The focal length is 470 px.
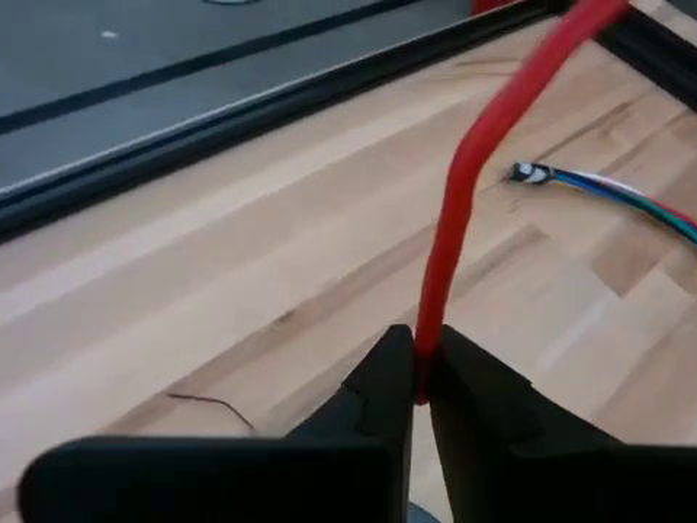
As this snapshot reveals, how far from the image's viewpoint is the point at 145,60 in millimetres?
1650

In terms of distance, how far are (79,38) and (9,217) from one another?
1.716 meters

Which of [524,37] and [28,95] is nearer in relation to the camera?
[524,37]

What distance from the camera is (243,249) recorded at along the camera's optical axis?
12.73 inches

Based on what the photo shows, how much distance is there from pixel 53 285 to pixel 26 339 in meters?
0.035

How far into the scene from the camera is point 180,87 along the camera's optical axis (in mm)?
1598

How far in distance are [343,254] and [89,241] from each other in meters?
0.167

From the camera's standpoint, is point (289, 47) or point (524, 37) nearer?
point (524, 37)

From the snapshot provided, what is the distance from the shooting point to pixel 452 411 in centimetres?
7.7

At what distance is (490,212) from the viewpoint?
14.65 inches

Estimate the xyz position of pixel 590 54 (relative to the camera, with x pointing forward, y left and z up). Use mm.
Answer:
(524, -275, 235)

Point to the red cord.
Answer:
(461, 173)

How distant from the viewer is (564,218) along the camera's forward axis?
38.0 centimetres

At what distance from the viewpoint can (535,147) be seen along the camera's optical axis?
0.423 m

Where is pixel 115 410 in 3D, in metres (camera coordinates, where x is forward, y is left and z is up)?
(0.258, 0.127, -0.081)

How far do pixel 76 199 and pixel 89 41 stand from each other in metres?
1.683

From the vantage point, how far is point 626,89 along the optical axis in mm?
496

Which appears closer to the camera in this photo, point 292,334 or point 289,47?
point 292,334
